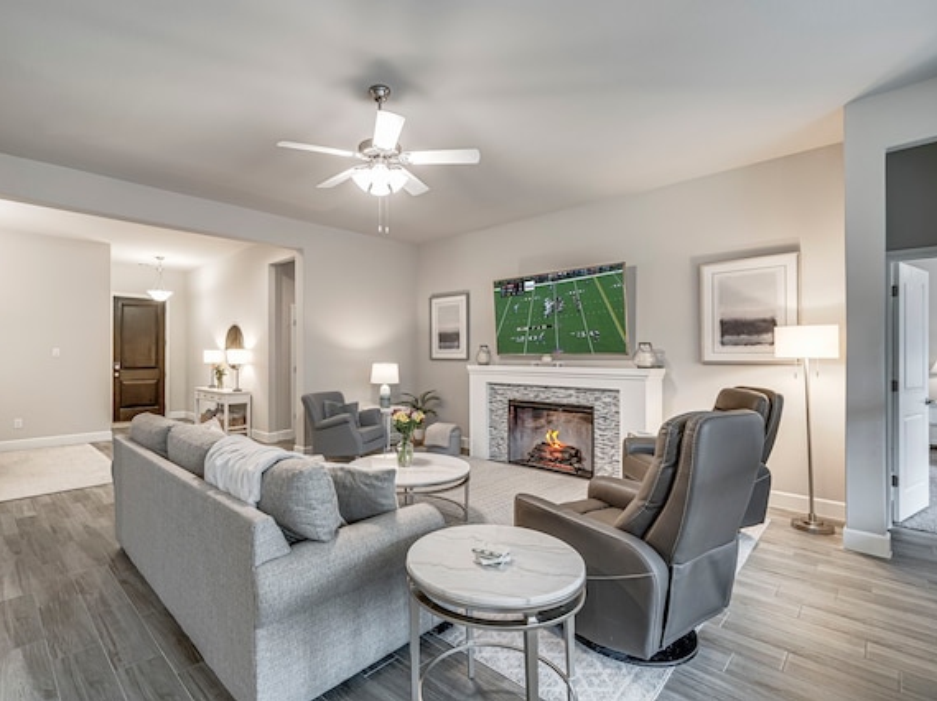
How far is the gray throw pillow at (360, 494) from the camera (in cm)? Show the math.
Edges: (335, 494), (397, 494)
Actual size ~ 25.7 cm
Size in the image = 397 - 335 = 62 px
Focal length ~ 480 px
Distance = focal length * actual size / size in the image = 480 * 25.7 / 62 = 199.0 cm
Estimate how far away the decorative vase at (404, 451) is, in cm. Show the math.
Edges: (404, 436), (404, 467)
Actual size ~ 23.5 cm
Size in the image = 467 - 436 = 31 px
Distance = focal length * actual size / size in the image = 480 * 23.5 / 31 = 363.9 cm
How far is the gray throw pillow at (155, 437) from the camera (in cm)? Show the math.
Edges: (129, 424), (167, 438)
Actual size ~ 23.5 cm
Size in the image = sqrt((167 - 129)**2 + (438 - 424)**2) = 40 px
Distance = focal length * actual size / size in the image = 480 * 23.5 / 40 = 282.0 cm
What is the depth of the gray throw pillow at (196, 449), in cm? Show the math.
Edges: (168, 432), (208, 453)
Actual size ~ 22.4 cm
Size in the image = sqrt((208 - 168)**2 + (453 - 432)**2) = 45 px
Distance = focal length * actual size / size in the image = 480 * 22.4 / 45 = 238.9 cm
